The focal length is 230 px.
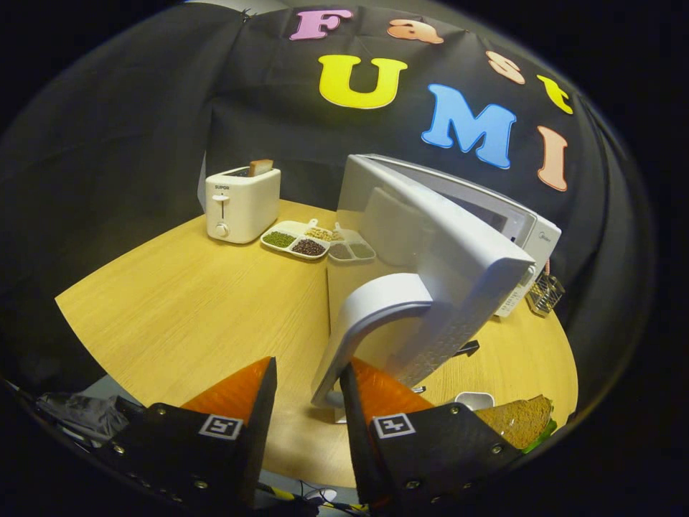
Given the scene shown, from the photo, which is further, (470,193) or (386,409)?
(470,193)

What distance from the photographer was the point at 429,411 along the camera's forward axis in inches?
2.68

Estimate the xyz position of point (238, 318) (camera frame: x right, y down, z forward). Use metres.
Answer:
(-0.154, 0.101, 0.310)

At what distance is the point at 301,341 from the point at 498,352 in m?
0.359

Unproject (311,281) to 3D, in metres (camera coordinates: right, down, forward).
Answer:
(-0.058, 0.047, 0.420)

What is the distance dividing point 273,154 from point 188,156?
37.2 cm

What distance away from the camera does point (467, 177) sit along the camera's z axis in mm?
703

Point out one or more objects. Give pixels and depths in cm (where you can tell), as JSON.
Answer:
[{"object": "microwave door", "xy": [418, 273]}, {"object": "food", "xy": [522, 420]}, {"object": "table", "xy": [189, 309], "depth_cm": 29.5}]

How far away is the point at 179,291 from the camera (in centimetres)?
32.1

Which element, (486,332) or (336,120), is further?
(336,120)

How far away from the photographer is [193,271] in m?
0.373

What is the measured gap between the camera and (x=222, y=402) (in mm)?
74

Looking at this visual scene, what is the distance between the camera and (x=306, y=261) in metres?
0.472

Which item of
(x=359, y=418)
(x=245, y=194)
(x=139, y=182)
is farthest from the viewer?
(x=139, y=182)

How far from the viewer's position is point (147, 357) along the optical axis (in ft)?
0.642

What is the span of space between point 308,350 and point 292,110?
2.919 ft

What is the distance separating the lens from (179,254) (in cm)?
40.4

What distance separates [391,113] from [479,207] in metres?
0.565
